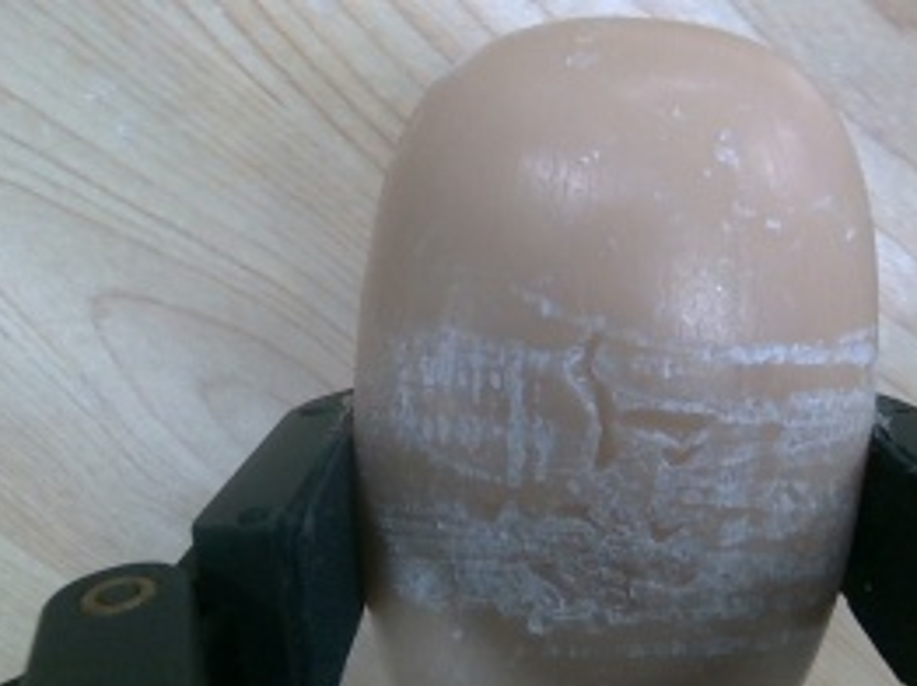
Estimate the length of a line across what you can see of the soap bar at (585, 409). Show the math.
True span ~ 4.9 cm
Edges: (355, 409), (873, 409)
Span in pixels = 873 - 355 = 518 px
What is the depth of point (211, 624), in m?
0.066
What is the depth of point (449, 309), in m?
0.065
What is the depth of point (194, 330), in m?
0.123
